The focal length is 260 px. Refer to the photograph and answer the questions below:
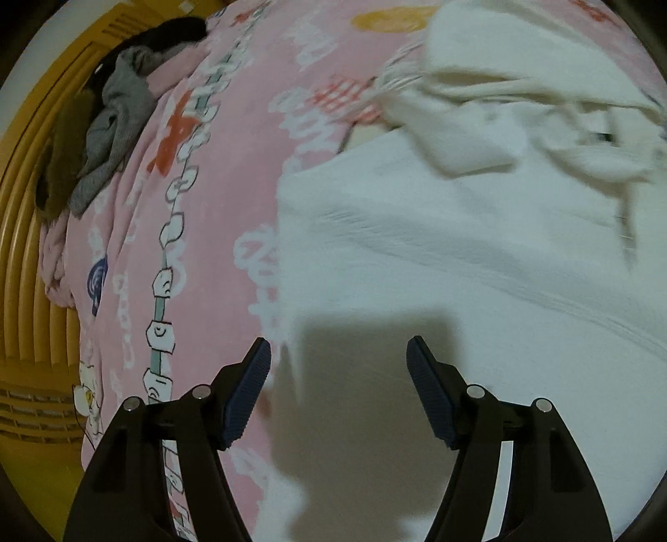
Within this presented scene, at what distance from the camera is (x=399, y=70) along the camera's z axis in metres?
0.18

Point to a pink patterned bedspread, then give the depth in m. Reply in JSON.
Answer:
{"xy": [208, 187], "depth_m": 0.243}

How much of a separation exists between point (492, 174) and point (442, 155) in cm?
3.6

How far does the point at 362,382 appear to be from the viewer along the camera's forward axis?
0.478 ft

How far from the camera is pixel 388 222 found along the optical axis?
15.6 centimetres

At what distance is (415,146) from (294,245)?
111mm

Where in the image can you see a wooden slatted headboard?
(25, 259)

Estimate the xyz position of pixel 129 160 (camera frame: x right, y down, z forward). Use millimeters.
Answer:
(-412, -231, 346)

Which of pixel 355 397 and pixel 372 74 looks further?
pixel 372 74

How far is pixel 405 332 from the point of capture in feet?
0.47

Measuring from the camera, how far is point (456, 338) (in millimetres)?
130

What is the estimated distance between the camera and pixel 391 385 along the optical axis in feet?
0.46

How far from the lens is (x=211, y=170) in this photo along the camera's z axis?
0.25 meters

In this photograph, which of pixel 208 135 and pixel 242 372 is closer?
pixel 242 372

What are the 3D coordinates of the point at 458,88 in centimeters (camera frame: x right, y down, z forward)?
(9.6, -14.8, 14.5)

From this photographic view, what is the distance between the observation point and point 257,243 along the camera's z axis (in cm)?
19.7

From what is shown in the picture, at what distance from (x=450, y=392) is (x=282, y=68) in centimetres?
37.6

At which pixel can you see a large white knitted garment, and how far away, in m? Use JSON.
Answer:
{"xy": [458, 249], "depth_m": 0.138}

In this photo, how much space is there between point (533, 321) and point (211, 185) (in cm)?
30.5

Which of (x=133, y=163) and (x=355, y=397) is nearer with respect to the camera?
(x=355, y=397)
